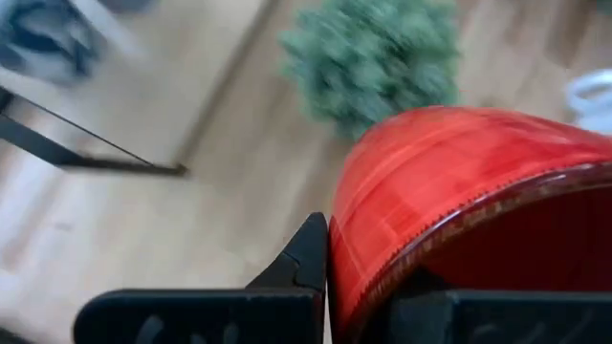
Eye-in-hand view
**Question:** How much distance separates the camera from the surface at (125, 109)?
A: 29.2 centimeters B: 20.2 centimeters C: 61.3 centimeters D: 42.3 centimeters
**Answer:** A: 29.2 centimeters

**Question:** In this image, which is closer: the surface at (416, 248) or the surface at (214, 256)?
A: the surface at (214, 256) B: the surface at (416, 248)
**Answer:** B: the surface at (416, 248)

**Question:** Can you tell how far the surface at (570, 211) is from the camera?
A: 1.7 centimeters B: 6.0 centimeters C: 3.2 centimeters D: 11.3 centimeters
**Answer:** D: 11.3 centimeters

**Question:** Compare the surface at (90, 215) with the surface at (317, 239): which one is closer to the camera?
A: the surface at (90, 215) B: the surface at (317, 239)
**Answer:** B: the surface at (317, 239)

**Question:** Please report the distance between the lens and the surface at (191, 74).
A: 30.0 centimeters B: 14.5 centimeters C: 62.0 centimeters D: 128.3 centimeters
**Answer:** A: 30.0 centimeters

**Question:** Distance between the surface at (90, 215) and the surface at (416, 248) please
A: 122.6 centimeters B: 67.0 centimeters C: 36.6 centimeters
**Answer:** C: 36.6 centimeters

